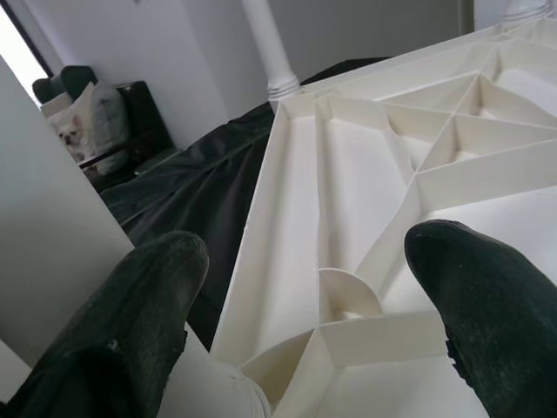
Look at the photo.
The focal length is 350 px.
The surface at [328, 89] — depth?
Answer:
Maybe 0.424 m.
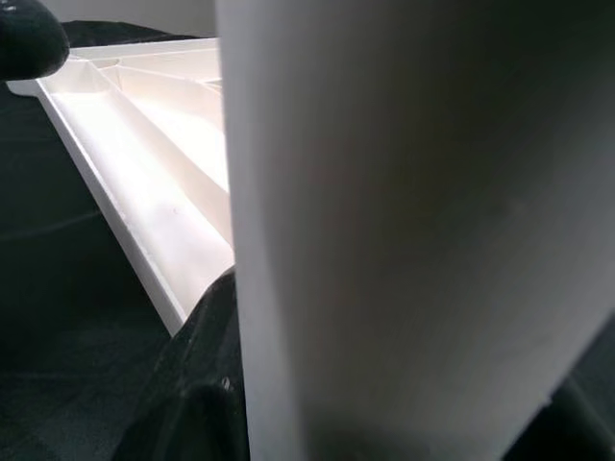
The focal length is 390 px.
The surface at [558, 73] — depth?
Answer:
Maybe 0.041 m.
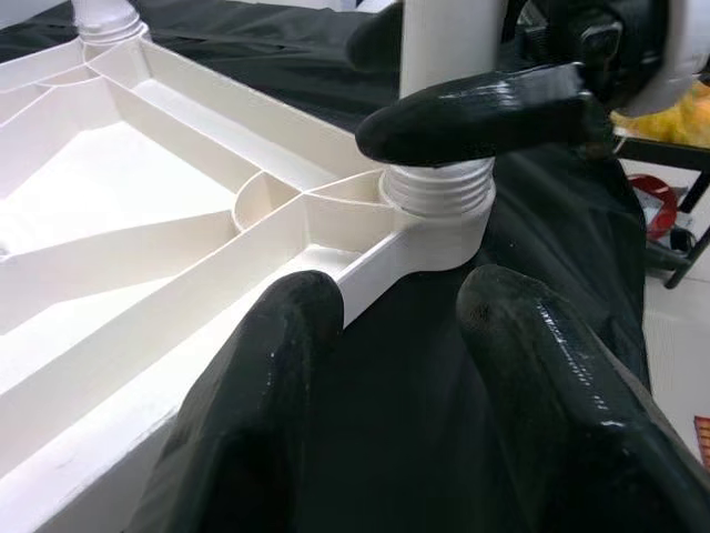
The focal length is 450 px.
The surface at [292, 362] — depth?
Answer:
Maybe 0.066 m.
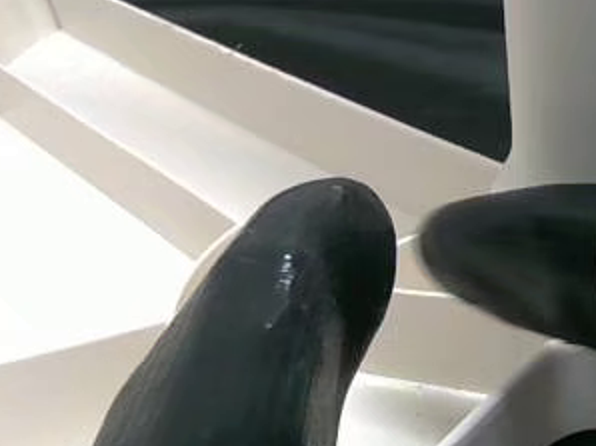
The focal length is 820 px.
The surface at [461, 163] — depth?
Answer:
Maybe 0.193 m.
